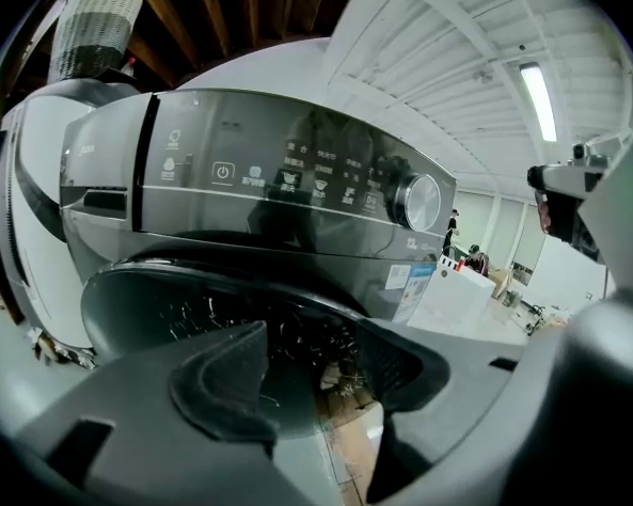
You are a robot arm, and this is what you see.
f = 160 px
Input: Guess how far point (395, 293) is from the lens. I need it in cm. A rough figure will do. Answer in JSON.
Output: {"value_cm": 21}
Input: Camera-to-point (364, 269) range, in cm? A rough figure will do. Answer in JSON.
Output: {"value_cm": 18}
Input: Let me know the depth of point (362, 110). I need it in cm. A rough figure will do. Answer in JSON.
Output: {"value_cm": 245}
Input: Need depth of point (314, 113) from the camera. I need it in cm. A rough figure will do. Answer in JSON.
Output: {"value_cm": 12}
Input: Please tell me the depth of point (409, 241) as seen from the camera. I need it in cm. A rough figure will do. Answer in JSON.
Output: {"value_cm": 19}
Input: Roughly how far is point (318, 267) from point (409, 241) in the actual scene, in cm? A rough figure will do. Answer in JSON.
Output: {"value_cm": 12}
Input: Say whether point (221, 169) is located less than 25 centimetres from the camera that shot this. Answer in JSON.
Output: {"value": true}
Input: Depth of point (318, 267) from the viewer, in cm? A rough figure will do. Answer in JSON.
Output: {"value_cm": 16}
